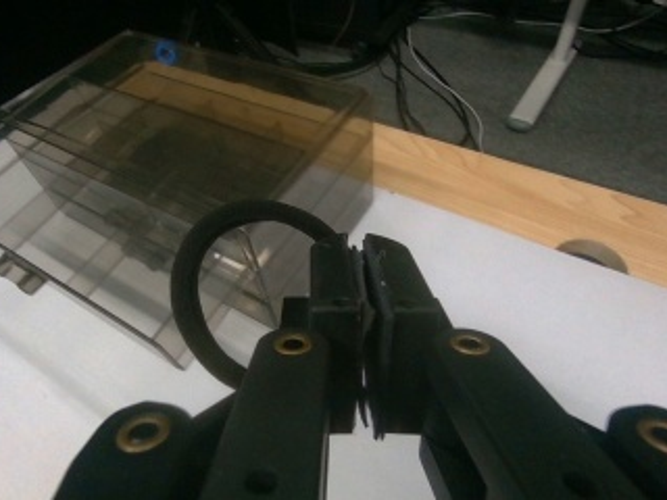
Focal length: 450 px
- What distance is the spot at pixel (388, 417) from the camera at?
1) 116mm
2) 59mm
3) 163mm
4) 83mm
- 4) 83mm
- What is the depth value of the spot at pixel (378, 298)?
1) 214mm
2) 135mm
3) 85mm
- 3) 85mm
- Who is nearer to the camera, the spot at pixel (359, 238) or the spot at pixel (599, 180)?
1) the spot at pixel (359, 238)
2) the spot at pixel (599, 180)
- 1) the spot at pixel (359, 238)
